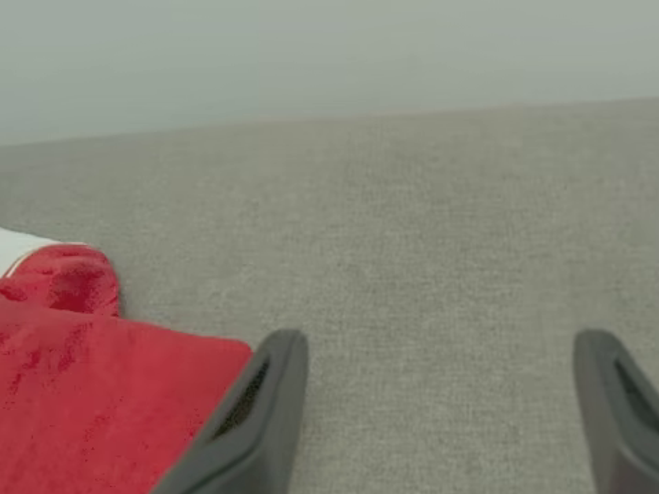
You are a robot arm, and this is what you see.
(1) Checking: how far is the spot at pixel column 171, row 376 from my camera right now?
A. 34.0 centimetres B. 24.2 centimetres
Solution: B.
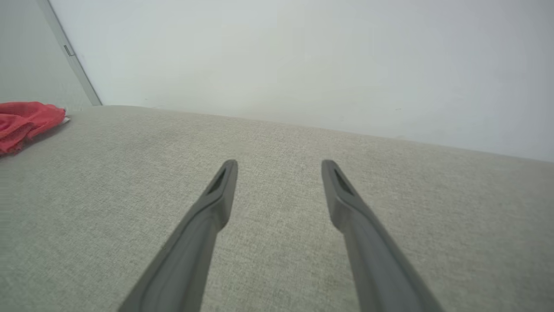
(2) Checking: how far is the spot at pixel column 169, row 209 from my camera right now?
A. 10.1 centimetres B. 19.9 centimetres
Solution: B.
